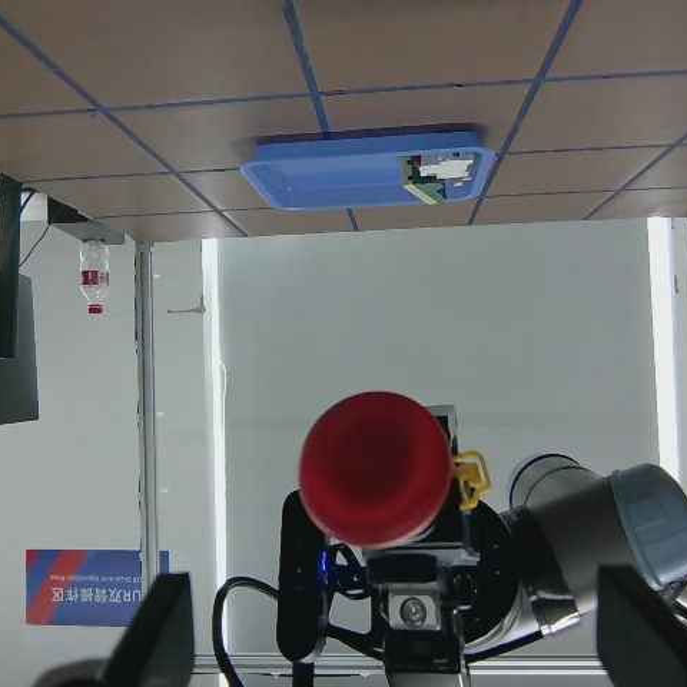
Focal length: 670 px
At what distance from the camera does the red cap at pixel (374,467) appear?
about 212 millimetres

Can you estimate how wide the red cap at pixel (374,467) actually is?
about 50 millimetres

